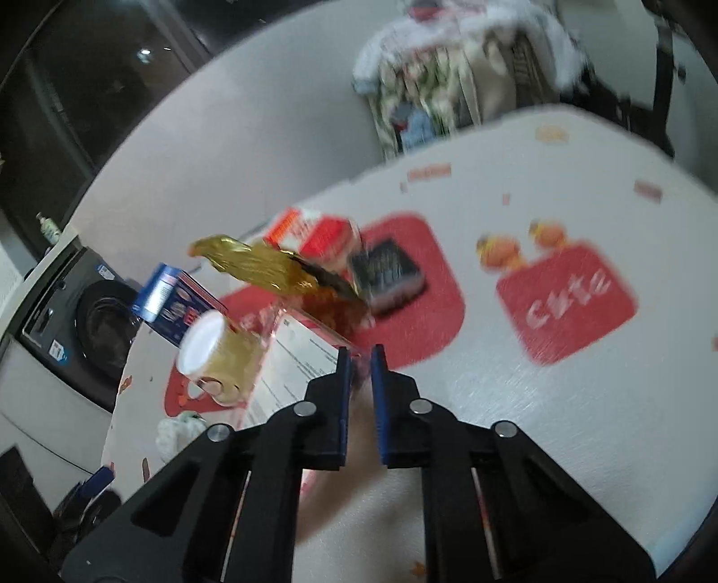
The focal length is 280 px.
**Which is the closer of the two, the spot at pixel (x=329, y=91) or the red box @ (x=323, y=233)?**
the red box @ (x=323, y=233)

**Could you check which is nearer to the camera, the dark packet @ (x=386, y=274) or the shiny pink-edged wrapper @ (x=296, y=359)?**
the shiny pink-edged wrapper

**the depth at the spot at pixel (x=292, y=167)? Use cm. No need to be exact.**
101 cm

**I'd like to know which is nearer the camera: the spot at pixel (x=259, y=210) or the spot at pixel (x=560, y=449).**
the spot at pixel (x=560, y=449)

**Need depth of the spot at pixel (x=317, y=338) from the camera. Use cm. No need to be exact.**
15 cm

**Would you say the spot at pixel (x=430, y=65) lies more than 100 cm from where the camera is? True or false?**
false

**For this image, determine the depth of the spot at pixel (x=389, y=398). Use cm. No need to be exact.**
8 cm

